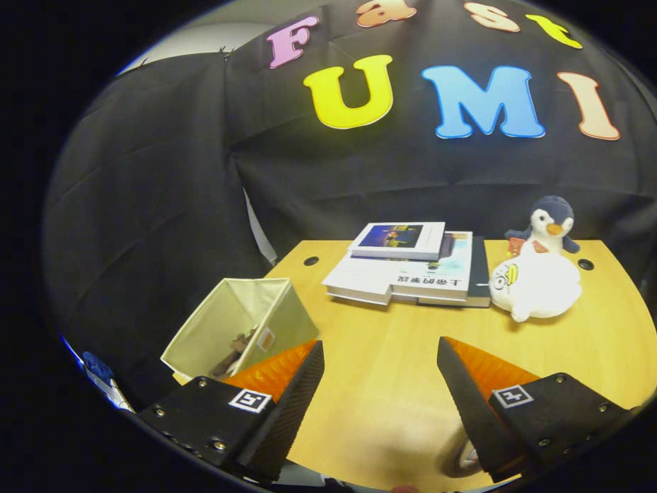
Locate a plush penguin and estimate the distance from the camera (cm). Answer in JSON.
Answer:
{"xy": [539, 272], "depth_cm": 28.3}

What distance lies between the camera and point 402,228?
613mm

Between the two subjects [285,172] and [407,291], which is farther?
[285,172]

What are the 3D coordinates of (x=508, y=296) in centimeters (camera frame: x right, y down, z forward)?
(32.1, 10.6, 32.0)

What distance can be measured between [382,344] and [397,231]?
13.59 inches

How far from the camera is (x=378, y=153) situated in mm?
702

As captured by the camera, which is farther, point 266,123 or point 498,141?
point 266,123

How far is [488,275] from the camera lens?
0.41 m

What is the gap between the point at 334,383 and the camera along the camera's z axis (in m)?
0.35

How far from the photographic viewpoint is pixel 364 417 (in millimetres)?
271

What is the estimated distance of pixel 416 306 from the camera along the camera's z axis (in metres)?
0.45

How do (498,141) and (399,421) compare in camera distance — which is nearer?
(399,421)

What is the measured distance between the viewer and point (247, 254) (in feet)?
3.73

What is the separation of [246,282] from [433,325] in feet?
1.29

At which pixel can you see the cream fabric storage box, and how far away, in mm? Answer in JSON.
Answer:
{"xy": [240, 325], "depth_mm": 503}

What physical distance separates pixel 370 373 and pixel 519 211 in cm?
69.7

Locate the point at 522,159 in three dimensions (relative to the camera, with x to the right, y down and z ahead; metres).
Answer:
(0.554, -0.315, 0.461)

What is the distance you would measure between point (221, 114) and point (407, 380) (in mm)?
1308

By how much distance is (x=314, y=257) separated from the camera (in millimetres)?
799
